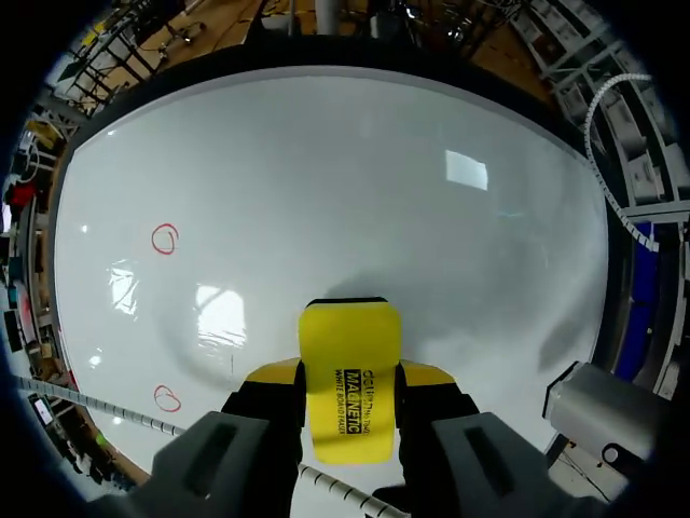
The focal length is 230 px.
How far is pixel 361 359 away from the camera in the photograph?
92 mm

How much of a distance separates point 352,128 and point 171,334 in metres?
0.212

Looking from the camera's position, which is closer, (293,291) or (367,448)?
(367,448)

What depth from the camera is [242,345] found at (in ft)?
0.461

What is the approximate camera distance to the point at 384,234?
142 mm

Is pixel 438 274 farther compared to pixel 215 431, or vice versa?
pixel 438 274

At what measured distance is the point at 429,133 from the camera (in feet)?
0.465

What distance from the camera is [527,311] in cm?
14.9

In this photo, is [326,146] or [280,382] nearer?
[280,382]

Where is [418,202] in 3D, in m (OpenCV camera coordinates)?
(0.045, -0.041, 0.143)

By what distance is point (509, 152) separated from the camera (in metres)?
0.145

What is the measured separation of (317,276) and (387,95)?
147 mm

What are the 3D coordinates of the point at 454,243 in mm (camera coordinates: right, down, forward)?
(71, -14, 144)

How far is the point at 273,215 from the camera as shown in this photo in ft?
0.457

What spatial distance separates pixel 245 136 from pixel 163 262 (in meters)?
0.118

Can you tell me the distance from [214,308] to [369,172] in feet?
0.469

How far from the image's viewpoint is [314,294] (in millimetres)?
142
